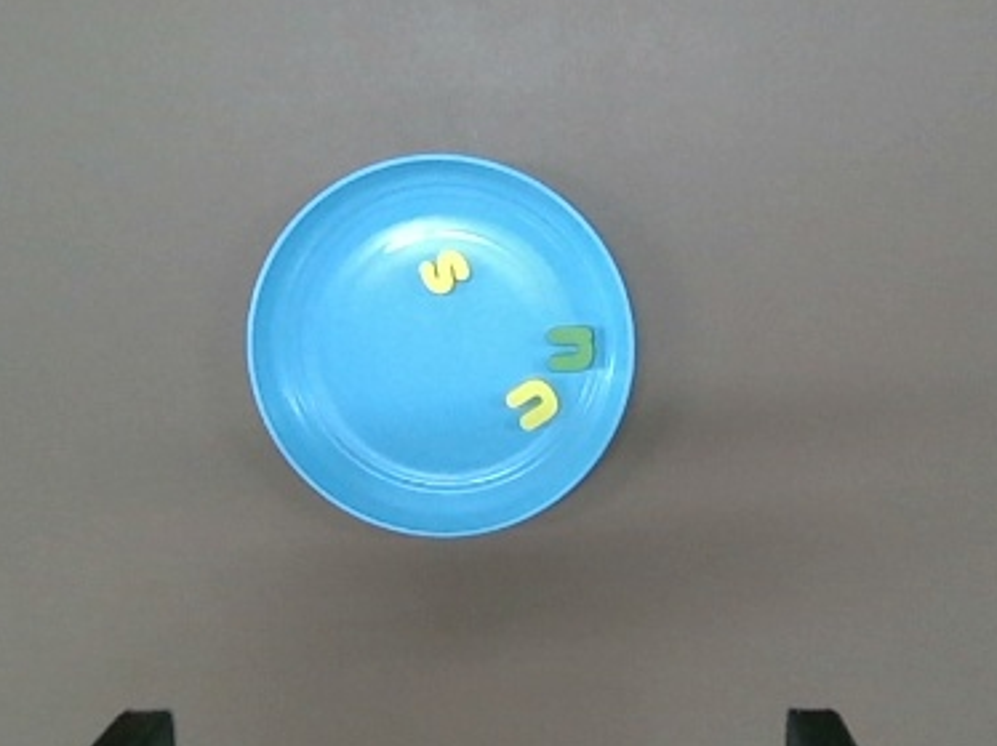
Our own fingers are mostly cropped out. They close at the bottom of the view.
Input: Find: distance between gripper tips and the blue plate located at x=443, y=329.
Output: Distance is 388 millimeters.
